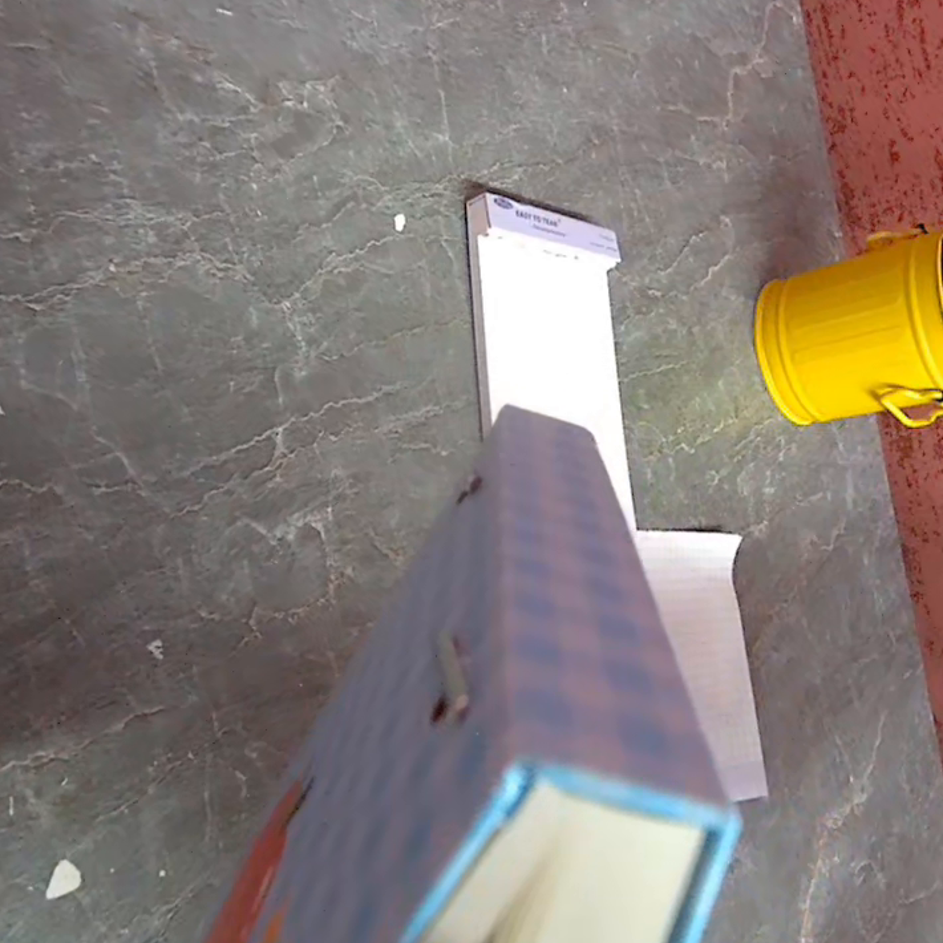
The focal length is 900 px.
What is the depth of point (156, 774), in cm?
26.3
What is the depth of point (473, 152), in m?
0.416
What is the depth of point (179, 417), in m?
0.289
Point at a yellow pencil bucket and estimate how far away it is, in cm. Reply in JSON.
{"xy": [856, 347], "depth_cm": 52.6}
